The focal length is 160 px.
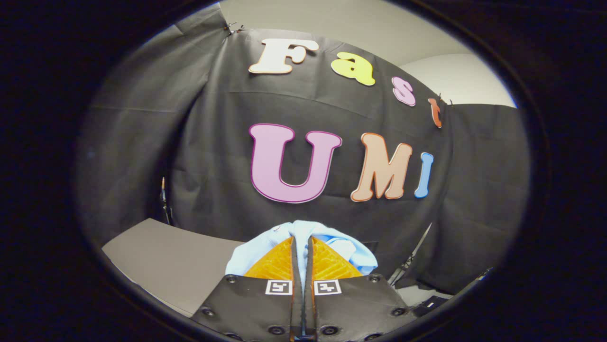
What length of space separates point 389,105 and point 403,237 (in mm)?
801

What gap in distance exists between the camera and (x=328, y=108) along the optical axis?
1.663 feet

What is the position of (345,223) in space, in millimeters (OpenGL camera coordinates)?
(158, -214, -597)

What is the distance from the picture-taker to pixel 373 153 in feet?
1.80

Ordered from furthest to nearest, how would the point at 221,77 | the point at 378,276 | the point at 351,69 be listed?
1. the point at 351,69
2. the point at 221,77
3. the point at 378,276

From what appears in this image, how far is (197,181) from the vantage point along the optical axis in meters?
0.47

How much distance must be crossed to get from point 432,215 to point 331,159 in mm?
848

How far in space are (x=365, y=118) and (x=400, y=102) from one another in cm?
28.0

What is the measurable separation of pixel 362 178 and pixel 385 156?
0.15 metres

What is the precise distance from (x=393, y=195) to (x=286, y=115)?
0.58m

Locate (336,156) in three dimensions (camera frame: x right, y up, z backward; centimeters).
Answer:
(10.5, 8.4, -54.0)

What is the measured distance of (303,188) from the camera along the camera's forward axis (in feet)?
1.79

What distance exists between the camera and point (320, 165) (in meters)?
0.54

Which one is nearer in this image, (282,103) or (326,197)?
(282,103)

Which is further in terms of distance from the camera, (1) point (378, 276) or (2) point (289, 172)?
(2) point (289, 172)

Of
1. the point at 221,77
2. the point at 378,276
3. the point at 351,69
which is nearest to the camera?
the point at 378,276

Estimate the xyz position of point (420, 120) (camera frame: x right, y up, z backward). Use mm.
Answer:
(616, 351, -617)

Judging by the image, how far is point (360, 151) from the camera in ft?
1.81

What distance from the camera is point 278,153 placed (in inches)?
20.07

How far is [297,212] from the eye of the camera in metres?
0.56

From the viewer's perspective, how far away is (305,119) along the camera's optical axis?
0.50 m

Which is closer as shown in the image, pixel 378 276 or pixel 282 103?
pixel 378 276

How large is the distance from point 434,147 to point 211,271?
3.726 ft
